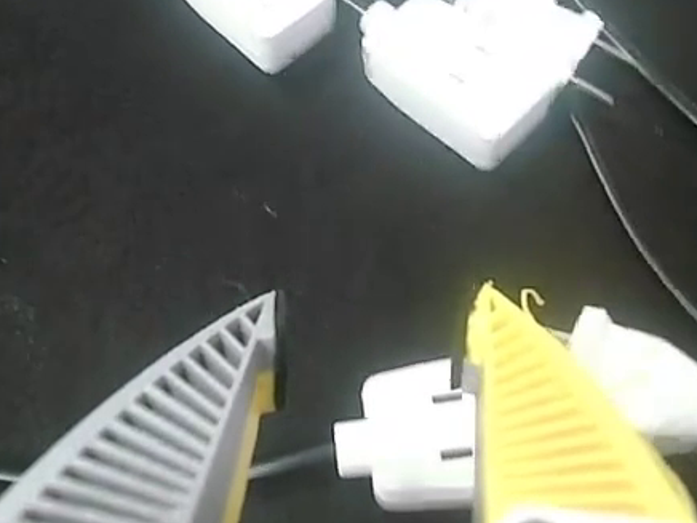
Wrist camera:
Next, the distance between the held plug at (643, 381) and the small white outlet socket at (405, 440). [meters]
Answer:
0.056m
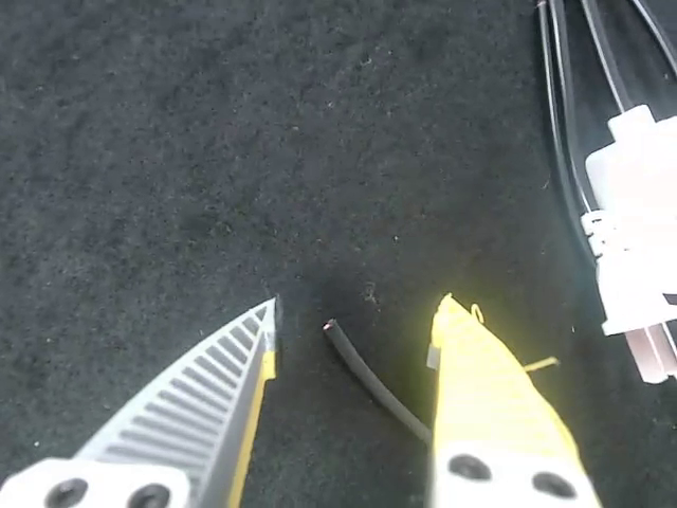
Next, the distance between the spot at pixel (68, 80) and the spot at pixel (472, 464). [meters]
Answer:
0.134m
